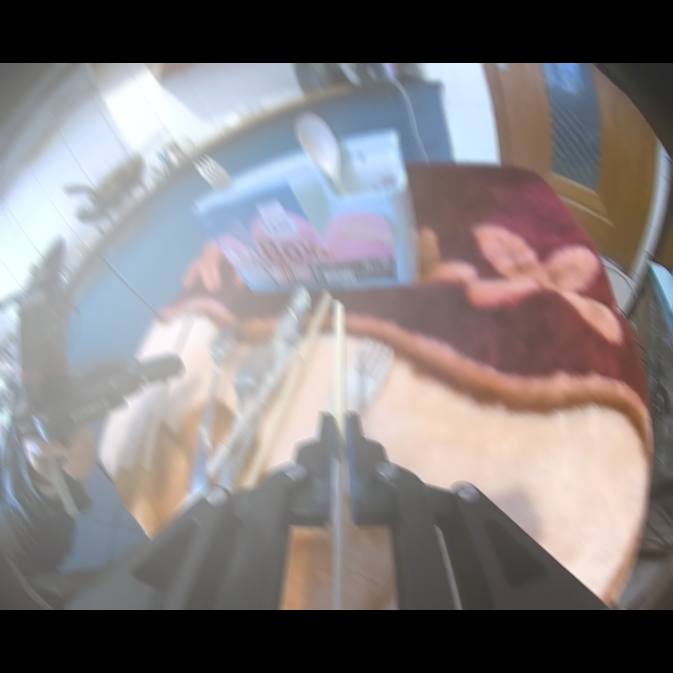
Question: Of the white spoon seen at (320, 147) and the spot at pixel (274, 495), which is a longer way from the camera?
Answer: The white spoon seen at (320, 147)

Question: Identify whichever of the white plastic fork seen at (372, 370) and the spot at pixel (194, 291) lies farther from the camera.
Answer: The spot at pixel (194, 291)

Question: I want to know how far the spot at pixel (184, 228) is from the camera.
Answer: 58.1 cm

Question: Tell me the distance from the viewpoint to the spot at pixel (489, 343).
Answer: 14.8 cm

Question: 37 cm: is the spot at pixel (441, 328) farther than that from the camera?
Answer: No

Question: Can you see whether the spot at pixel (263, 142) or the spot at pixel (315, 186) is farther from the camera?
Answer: The spot at pixel (263, 142)

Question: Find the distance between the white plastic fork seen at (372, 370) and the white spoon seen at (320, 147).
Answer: 18.7 cm

